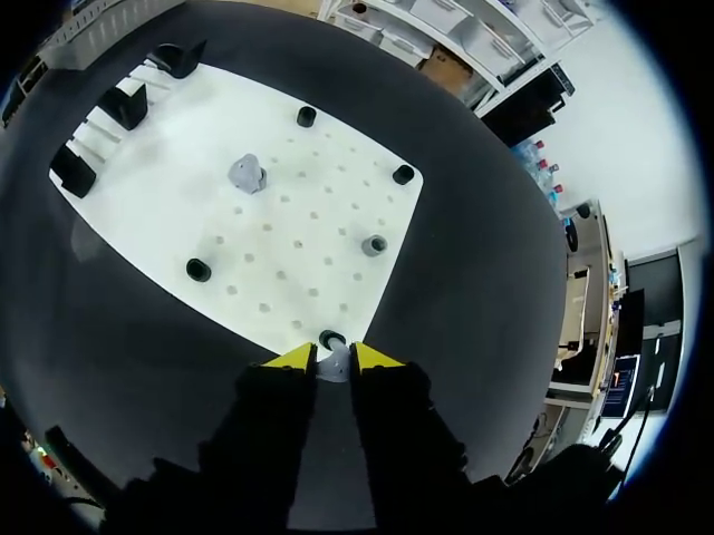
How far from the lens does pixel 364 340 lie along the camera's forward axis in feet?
0.465

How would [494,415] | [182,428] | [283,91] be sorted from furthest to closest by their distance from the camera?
[494,415]
[283,91]
[182,428]

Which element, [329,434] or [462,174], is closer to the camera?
[329,434]

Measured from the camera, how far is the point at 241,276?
119 mm

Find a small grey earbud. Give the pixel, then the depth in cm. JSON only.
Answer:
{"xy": [331, 366], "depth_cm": 9.2}

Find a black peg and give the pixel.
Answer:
(327, 337)

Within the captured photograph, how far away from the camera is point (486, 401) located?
0.569 feet

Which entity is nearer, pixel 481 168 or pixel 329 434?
pixel 329 434

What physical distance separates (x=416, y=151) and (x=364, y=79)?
0.306ft

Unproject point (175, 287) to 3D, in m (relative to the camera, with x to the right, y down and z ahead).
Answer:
(-0.091, 0.015, 0.105)

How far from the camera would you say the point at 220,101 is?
12.6 centimetres

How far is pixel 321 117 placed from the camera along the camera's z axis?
151mm

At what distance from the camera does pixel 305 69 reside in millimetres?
162

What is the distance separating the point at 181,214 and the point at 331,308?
4.10 inches

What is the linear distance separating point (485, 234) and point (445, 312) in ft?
0.306

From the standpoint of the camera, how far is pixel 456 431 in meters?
0.157

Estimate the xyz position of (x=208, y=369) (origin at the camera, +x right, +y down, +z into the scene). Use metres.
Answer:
(-0.077, 0.063, 0.108)

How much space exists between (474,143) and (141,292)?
13.37 inches

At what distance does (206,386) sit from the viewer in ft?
0.348
